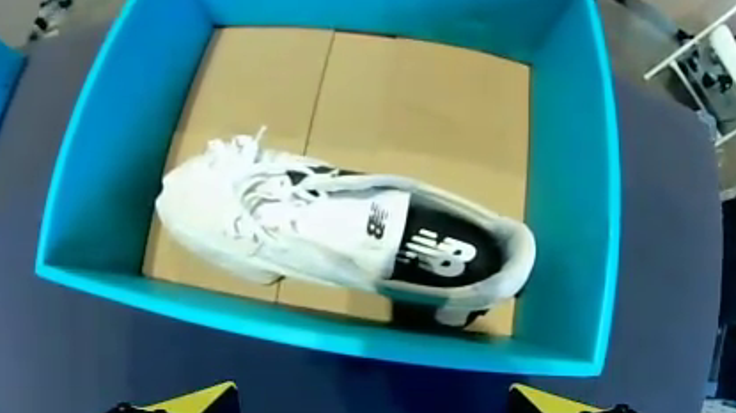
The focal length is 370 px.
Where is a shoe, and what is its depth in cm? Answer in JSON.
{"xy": [265, 213], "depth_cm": 23.7}
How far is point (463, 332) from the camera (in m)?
0.31
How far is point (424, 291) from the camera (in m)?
0.23
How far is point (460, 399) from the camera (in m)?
0.31
